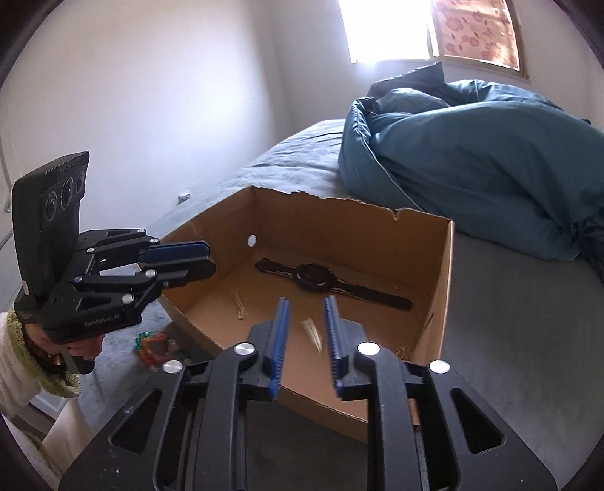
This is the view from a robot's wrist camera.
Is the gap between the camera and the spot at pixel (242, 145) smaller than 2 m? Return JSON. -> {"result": true}
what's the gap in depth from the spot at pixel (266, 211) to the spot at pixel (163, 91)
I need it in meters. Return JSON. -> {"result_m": 0.601}
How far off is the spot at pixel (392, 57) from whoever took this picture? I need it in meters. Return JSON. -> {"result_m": 1.238}
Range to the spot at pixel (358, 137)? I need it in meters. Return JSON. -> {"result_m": 0.482}
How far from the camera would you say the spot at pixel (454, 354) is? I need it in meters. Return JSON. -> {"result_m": 0.202}
